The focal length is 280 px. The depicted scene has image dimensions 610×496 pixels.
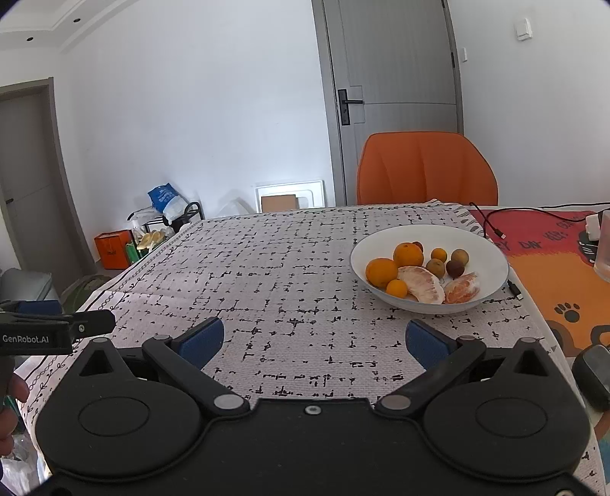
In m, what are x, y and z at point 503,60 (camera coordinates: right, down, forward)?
(0.858, -0.866, 0.842)

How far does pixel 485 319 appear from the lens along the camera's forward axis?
269 millimetres

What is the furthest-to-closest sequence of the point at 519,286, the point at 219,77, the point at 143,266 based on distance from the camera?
the point at 219,77
the point at 143,266
the point at 519,286

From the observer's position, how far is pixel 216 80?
63.15 inches

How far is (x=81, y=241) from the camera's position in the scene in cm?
206.0

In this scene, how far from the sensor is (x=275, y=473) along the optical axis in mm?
37

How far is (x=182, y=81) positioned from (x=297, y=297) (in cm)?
202.1

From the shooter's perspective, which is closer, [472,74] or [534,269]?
[534,269]

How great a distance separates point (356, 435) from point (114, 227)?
114.11 inches

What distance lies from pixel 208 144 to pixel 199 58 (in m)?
0.65

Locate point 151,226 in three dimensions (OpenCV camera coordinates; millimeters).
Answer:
(-1344, -217, 2081)

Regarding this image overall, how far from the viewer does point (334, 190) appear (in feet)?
6.08

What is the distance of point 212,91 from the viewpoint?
164.1 cm

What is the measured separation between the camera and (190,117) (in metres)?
1.74

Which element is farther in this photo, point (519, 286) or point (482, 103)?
point (482, 103)

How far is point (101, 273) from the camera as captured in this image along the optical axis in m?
2.20

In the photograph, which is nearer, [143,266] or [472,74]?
[143,266]

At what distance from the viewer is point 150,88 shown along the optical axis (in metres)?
1.65

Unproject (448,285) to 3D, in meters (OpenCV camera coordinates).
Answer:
(0.158, 0.038, 0.305)

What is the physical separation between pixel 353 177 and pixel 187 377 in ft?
6.01

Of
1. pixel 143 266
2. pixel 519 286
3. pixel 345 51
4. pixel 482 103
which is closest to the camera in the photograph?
pixel 519 286

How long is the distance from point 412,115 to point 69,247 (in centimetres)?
309.7

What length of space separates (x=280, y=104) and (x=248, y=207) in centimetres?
75.6
